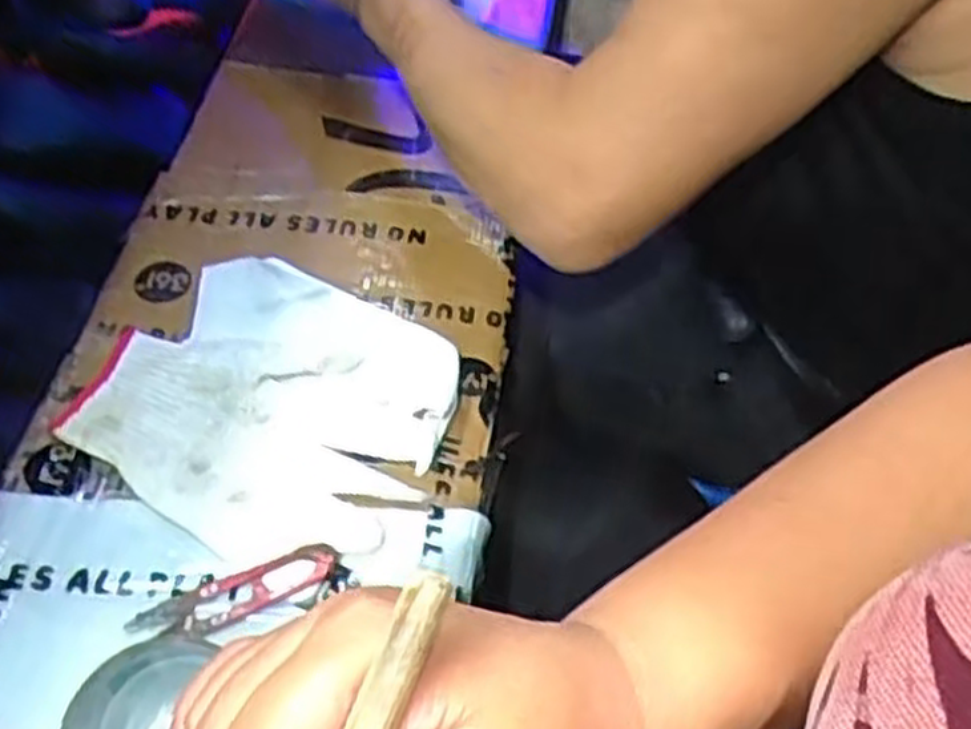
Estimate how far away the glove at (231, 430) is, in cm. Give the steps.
Edge pixels: (111, 353), (382, 544)
True size across the view ≈ 18.2 cm
Size in pixels = sqrt((382 - 111)^2 + (544 - 353)^2) = 332 px
Focal length ≈ 1030 px
Depth = focal length * true size / size in pixels = 1030 * 18.2 / 332 = 56.5 cm
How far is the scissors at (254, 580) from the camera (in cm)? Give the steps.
Edge pixels: (133, 632), (333, 549)
True size across the view ≈ 10.6 cm
Size in pixels = sqrt((333 - 133)^2 + (632 - 549)^2) = 217 px
Depth = focal length * true size / size in pixels = 1030 * 10.6 / 217 = 50.3 cm
